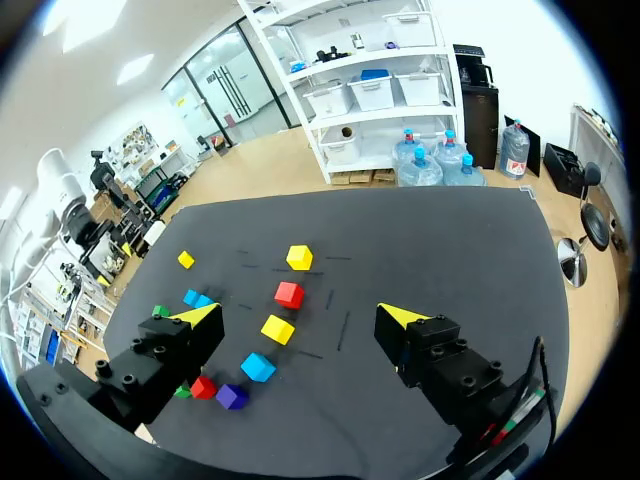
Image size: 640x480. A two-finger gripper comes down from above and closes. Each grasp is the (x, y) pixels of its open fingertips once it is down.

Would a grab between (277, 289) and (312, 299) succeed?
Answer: Yes

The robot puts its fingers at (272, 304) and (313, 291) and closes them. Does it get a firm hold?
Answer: Yes

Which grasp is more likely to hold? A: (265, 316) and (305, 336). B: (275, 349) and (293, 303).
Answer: A

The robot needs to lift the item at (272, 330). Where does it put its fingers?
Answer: [[263, 322], [294, 350]]

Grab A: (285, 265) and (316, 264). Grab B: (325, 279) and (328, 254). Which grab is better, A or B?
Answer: A

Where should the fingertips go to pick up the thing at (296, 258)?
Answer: [[287, 271], [312, 247]]

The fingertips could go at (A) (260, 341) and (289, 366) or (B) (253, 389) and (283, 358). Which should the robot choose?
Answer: B

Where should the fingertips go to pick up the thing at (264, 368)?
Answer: [[247, 382], [281, 357]]

